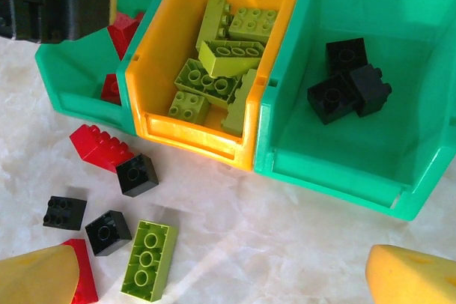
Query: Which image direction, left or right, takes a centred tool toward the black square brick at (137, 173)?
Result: left
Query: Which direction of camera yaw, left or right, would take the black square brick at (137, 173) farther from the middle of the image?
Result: right
